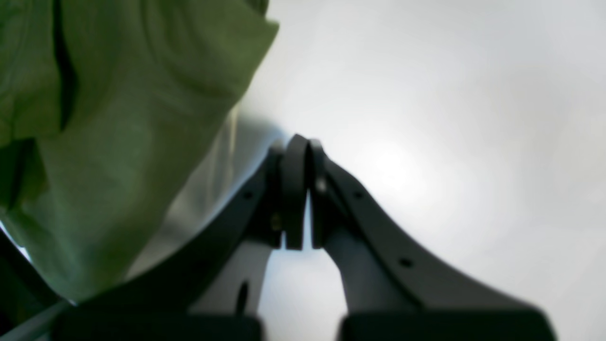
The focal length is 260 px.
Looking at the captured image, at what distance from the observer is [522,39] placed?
15.0cm

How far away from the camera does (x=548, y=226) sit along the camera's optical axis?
0.537 ft

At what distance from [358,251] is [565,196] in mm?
174

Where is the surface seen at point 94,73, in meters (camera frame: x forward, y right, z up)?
(0.127, -0.103, 0.048)

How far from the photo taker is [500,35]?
15.1 centimetres

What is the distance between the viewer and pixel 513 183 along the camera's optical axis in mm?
162

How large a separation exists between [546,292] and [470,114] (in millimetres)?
130

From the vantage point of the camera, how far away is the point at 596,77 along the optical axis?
0.150m

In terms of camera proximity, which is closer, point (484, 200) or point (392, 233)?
point (392, 233)

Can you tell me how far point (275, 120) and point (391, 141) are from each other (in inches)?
2.94

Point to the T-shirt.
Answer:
[124,118]

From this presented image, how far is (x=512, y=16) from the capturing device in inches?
5.85

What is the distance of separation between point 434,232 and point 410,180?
0.128 feet

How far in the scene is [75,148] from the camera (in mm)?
132

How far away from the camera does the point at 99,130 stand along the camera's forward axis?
0.130 m

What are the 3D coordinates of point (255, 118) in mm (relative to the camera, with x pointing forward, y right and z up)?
(167, -31, 34)

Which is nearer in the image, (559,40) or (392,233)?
(392,233)
